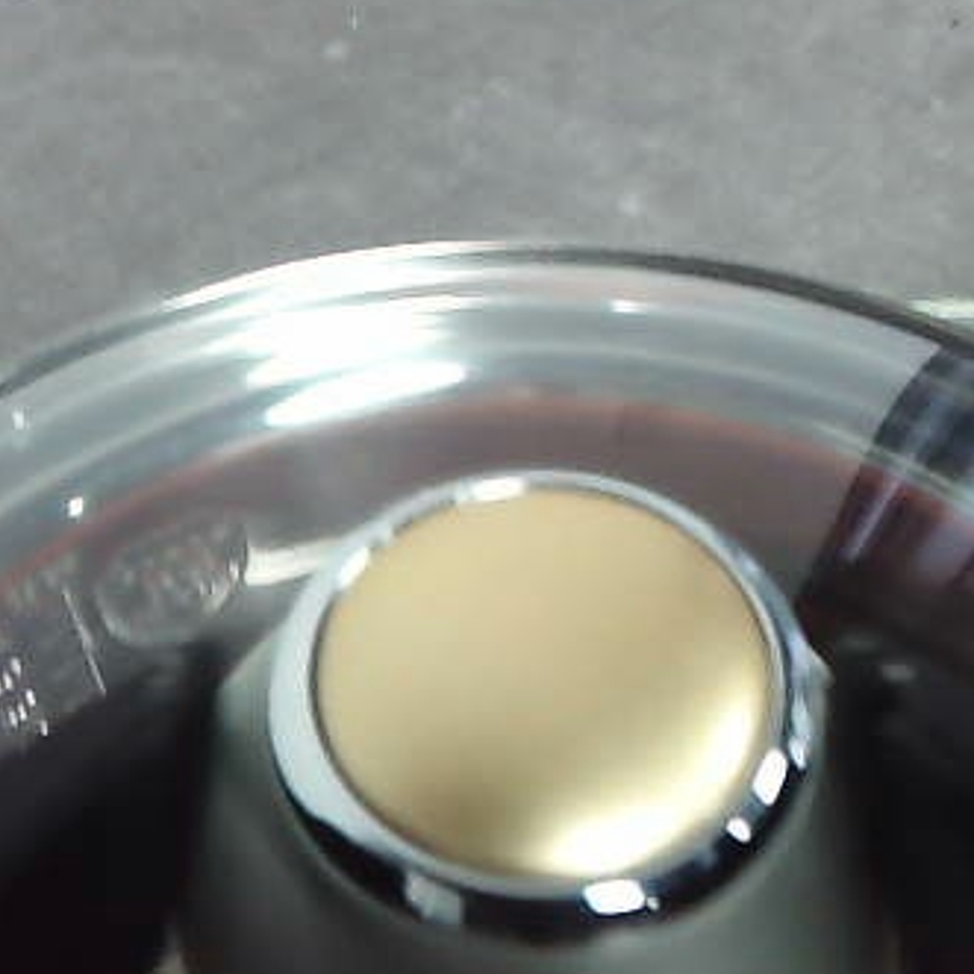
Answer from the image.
fingers to the lid @ (x=136, y=495) forward along the tool axis:
86 mm.
the lid @ (x=136, y=495) side-to-side offset relative to the gripper:
Left: 64 mm.
